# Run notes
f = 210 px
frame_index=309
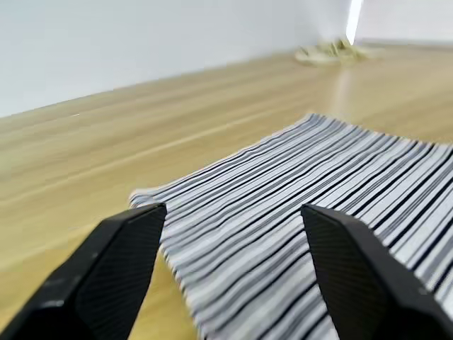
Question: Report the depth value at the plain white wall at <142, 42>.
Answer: around 535 mm

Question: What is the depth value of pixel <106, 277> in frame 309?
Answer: around 58 mm

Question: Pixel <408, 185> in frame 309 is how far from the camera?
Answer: around 199 mm

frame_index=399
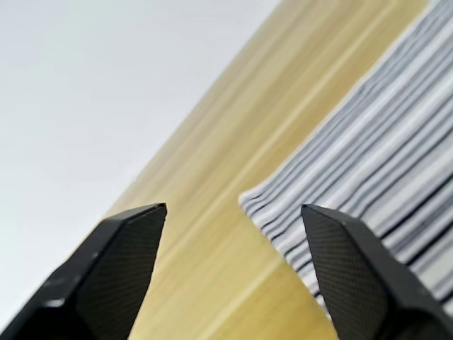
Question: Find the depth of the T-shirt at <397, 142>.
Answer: around 161 mm

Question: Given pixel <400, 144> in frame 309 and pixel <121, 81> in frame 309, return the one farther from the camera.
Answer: pixel <121, 81> in frame 309

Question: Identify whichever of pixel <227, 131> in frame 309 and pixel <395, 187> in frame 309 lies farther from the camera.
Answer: pixel <227, 131> in frame 309

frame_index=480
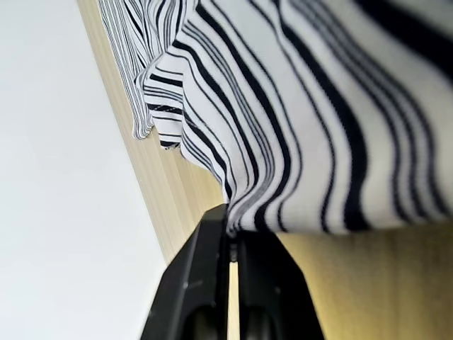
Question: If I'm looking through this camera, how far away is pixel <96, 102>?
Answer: around 560 mm

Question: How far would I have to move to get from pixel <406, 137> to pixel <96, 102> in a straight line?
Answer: around 665 mm

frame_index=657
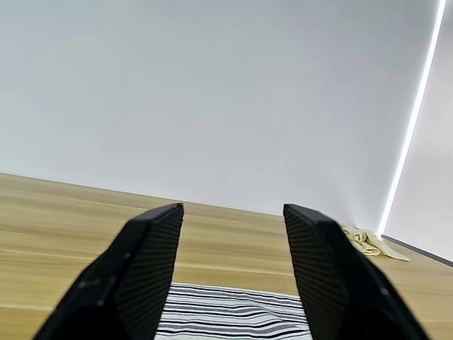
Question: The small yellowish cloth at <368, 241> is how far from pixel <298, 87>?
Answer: around 565 mm

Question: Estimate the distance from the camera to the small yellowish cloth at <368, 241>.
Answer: around 717 mm

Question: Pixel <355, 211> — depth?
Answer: around 862 mm

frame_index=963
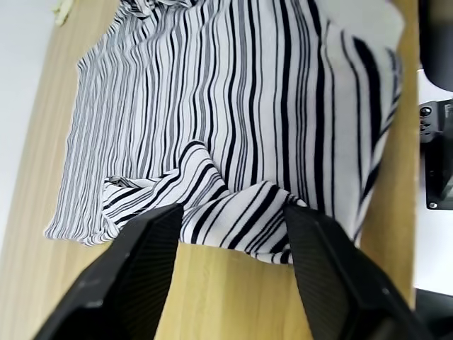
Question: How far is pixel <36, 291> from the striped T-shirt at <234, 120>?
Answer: around 436 mm

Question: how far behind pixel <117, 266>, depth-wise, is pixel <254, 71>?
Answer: around 88 mm

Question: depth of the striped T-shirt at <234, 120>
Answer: around 144 mm

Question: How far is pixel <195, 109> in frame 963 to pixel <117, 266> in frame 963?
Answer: around 139 mm

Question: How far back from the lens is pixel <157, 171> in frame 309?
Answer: around 269 mm

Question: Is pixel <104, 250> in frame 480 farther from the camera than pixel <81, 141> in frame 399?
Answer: yes

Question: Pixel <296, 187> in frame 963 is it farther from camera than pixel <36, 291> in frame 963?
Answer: no

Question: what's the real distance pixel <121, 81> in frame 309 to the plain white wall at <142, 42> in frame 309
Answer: around 109 mm

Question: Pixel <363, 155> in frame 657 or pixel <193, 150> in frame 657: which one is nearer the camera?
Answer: pixel <193, 150> in frame 657

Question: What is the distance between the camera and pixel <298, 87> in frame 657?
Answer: around 728 mm

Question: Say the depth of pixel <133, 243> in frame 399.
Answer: around 70 mm

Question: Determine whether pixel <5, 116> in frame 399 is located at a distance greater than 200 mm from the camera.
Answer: yes

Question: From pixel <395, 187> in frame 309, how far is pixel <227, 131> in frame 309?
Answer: around 230 mm

